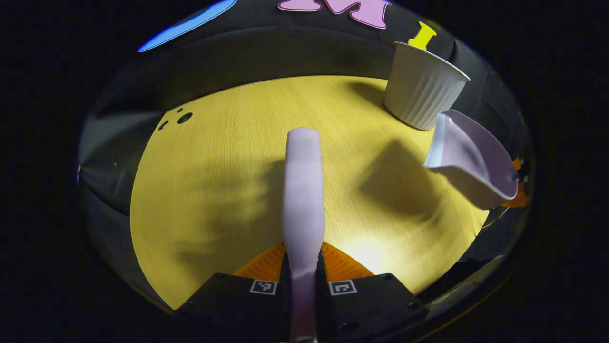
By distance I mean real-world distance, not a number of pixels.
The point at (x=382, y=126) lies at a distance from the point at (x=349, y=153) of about 11 centimeters.
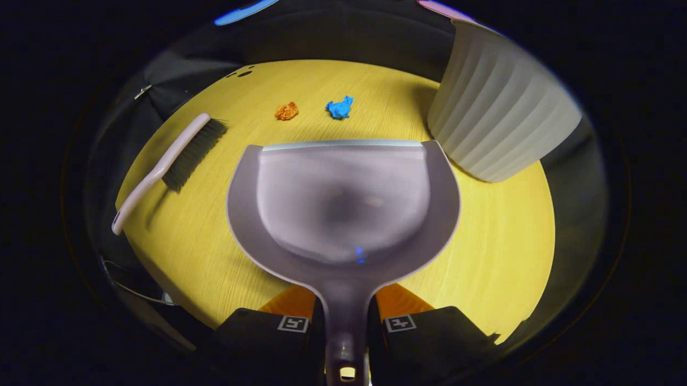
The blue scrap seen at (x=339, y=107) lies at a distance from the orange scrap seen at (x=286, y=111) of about 8 centimeters.
